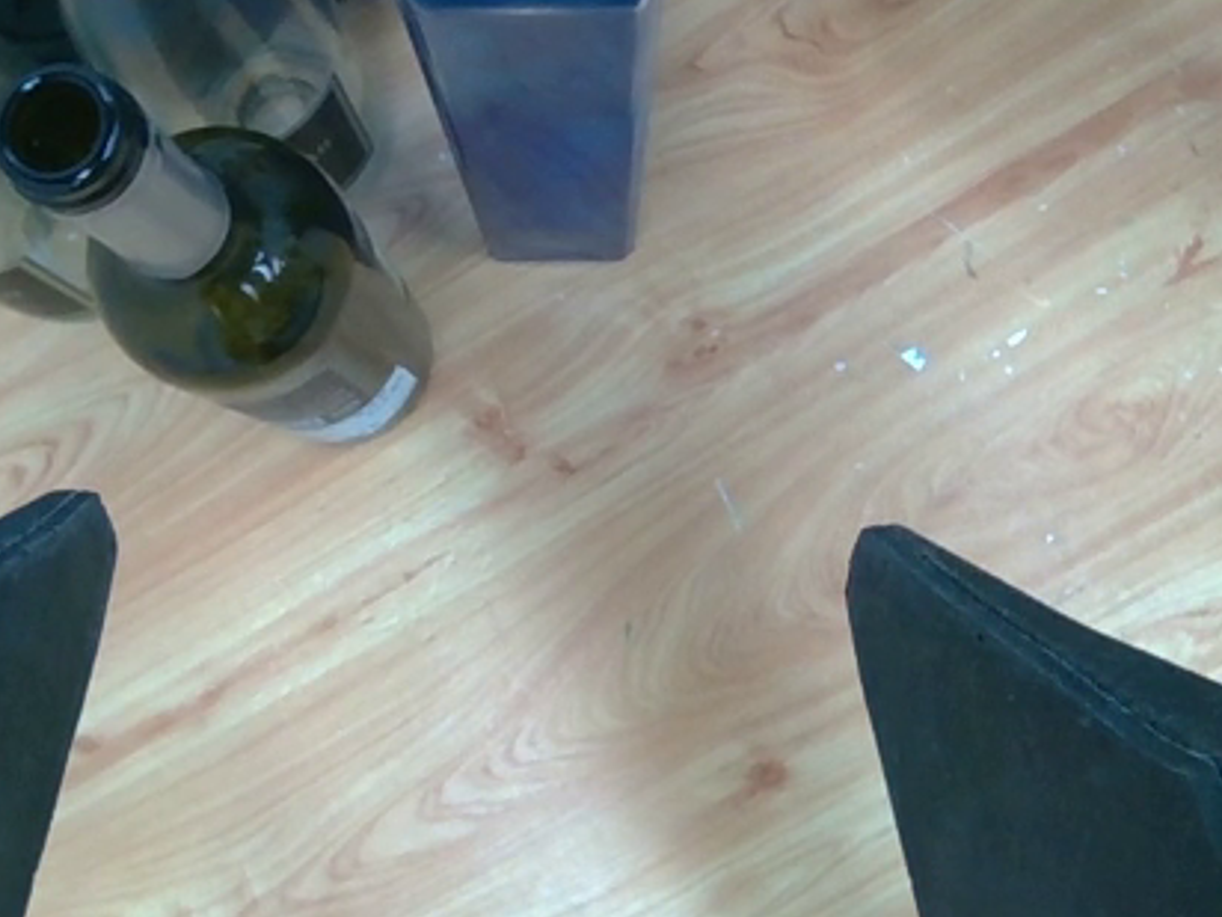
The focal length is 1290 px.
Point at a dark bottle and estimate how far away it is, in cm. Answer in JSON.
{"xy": [259, 313], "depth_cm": 33.4}
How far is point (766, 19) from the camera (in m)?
0.535
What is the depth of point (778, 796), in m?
0.491
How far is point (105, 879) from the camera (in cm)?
51.1
